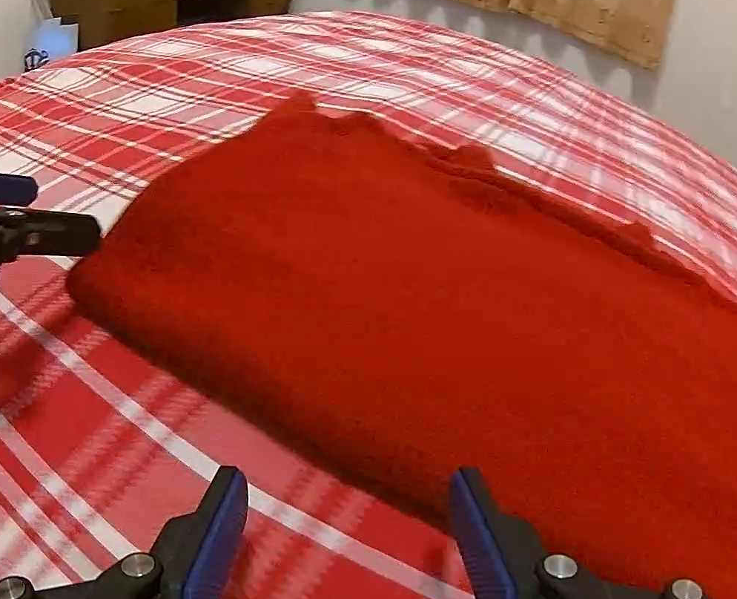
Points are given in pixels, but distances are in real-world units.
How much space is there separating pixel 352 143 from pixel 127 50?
1.618ft

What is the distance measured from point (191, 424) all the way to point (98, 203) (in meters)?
0.18

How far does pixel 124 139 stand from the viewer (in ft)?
1.06

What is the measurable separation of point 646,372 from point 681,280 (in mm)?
135

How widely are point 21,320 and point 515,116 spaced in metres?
0.55

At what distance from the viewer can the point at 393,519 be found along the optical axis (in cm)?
13.7

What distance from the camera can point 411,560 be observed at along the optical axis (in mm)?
126

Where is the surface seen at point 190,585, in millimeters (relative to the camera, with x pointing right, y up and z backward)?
(-32, -51, -66)

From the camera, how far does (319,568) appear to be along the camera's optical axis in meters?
0.12

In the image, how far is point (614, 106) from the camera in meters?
0.87

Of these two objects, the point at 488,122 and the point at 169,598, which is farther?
the point at 488,122

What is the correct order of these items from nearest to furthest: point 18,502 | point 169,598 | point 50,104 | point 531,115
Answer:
1. point 169,598
2. point 18,502
3. point 50,104
4. point 531,115

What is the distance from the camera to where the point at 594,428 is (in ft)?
0.52

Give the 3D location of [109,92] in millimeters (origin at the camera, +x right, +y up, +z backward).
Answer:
(-280, 241, -410)

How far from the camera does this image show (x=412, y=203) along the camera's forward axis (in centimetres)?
25.7

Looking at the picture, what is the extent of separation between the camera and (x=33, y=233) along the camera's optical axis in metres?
0.14

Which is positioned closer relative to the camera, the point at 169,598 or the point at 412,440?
the point at 169,598

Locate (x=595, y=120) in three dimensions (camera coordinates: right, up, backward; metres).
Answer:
(0.379, 0.310, -0.656)

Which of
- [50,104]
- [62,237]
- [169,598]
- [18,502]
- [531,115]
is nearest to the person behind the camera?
[169,598]

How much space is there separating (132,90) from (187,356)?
0.41m

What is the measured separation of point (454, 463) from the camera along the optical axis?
0.14 meters

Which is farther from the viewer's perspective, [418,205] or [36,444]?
[418,205]

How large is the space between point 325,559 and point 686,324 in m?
0.25
